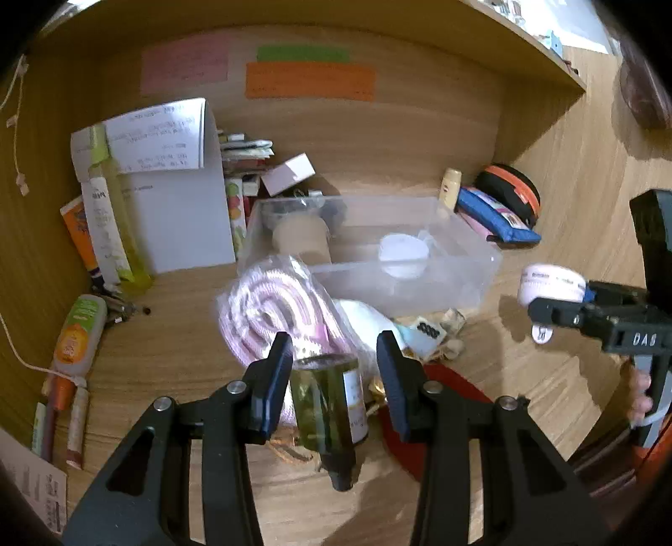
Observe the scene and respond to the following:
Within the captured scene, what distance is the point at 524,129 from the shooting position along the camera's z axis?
0.366m

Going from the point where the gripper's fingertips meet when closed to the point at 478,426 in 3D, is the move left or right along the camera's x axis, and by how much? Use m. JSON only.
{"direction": "right", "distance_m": 0.045}

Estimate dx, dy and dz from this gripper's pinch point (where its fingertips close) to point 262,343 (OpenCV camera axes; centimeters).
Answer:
(-5.0, 1.4, 3.9)

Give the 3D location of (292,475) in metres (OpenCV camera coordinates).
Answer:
(-0.030, 0.139, 0.136)

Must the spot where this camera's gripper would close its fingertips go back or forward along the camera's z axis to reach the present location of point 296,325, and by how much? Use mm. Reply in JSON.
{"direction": "forward", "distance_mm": 51}

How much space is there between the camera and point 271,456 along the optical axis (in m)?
0.147

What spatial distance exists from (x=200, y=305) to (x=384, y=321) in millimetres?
201

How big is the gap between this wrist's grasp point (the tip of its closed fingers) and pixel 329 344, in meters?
0.049

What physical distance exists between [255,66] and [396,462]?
49.3 cm

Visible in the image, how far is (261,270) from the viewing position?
0.185 m

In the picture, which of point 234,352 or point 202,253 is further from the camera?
point 202,253

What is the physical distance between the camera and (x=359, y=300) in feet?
0.780

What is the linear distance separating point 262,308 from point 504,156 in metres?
0.577

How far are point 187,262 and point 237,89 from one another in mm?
268

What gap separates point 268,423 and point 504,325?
0.292 meters

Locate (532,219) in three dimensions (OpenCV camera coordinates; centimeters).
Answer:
(37.1, -10.2, 37.7)

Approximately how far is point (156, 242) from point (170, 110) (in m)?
0.175

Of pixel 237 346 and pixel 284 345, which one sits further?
pixel 237 346

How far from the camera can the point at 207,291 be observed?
0.932 ft

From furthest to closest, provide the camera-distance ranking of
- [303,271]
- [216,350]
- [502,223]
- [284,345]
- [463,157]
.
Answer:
[463,157]
[502,223]
[216,350]
[303,271]
[284,345]

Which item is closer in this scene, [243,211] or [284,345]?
[284,345]

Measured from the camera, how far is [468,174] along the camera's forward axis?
493mm

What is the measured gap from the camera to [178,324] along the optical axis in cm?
23.8

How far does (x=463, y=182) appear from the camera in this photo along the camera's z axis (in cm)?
50.2

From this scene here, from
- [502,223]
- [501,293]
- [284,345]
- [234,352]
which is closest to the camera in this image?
[284,345]

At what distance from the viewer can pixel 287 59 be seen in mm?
287

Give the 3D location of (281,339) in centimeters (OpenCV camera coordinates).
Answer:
(-2.3, 2.9, 10.7)
